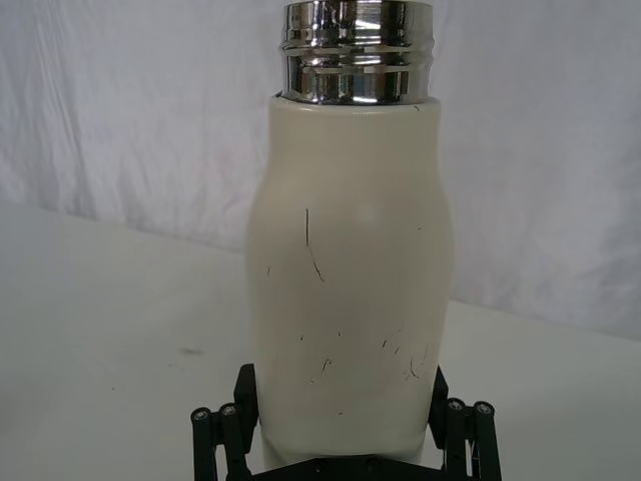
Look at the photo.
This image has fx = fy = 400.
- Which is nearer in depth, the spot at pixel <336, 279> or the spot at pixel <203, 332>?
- the spot at pixel <336, 279>
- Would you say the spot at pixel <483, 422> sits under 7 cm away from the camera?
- nope
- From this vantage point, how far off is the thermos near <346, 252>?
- around 10.4 cm
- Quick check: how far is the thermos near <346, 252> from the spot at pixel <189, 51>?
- around 45.3 cm
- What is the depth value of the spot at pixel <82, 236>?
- around 50.4 cm
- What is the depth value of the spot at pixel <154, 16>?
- around 46.0 cm
